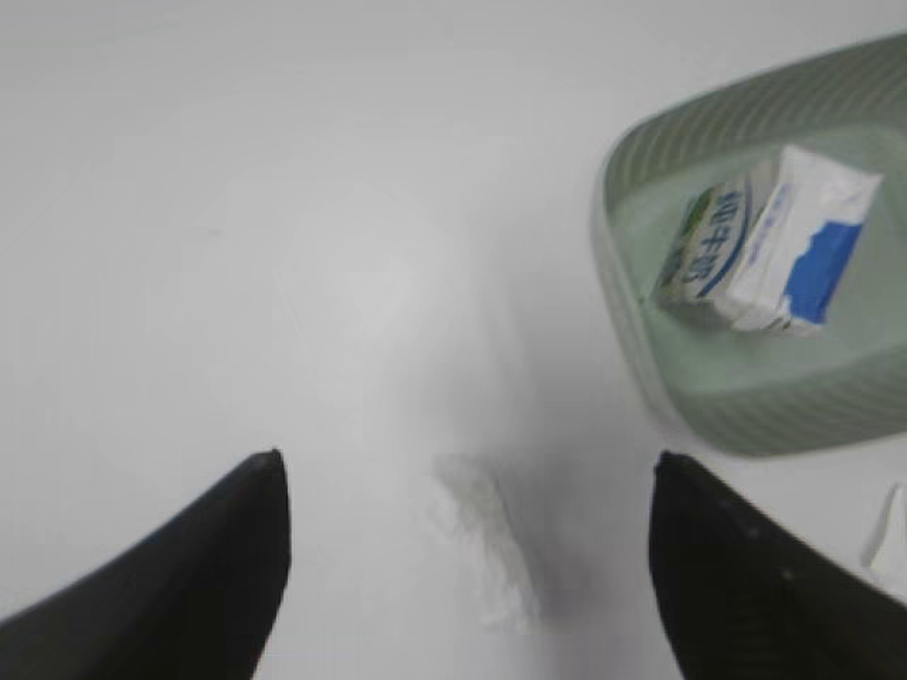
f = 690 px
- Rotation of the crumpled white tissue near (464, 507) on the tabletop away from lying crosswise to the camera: 68°
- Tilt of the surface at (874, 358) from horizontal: 4°
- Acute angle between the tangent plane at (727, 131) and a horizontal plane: 79°
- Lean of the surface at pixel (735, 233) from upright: 4°
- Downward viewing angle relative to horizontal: 88°
